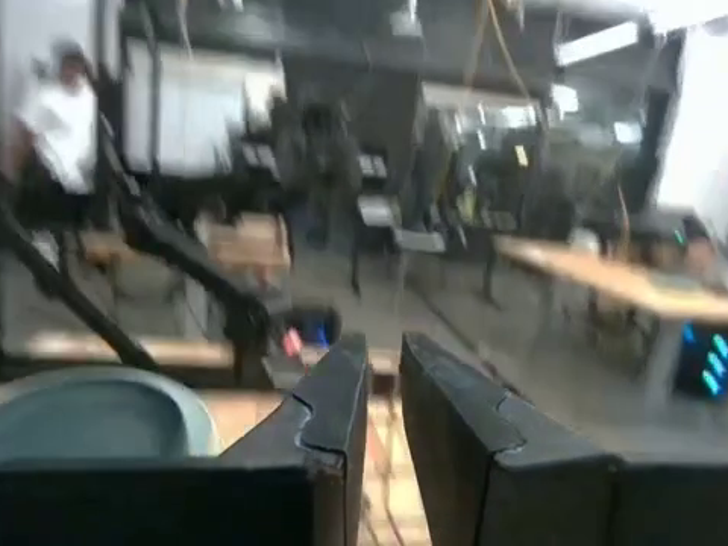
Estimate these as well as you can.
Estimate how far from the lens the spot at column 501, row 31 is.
397.4 cm

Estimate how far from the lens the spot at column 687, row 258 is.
344.7 cm

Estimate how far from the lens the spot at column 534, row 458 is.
5.7 cm

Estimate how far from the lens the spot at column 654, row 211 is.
408.3 cm

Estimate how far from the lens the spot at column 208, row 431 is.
52.8 cm

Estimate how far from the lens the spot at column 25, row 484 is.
3.4 cm

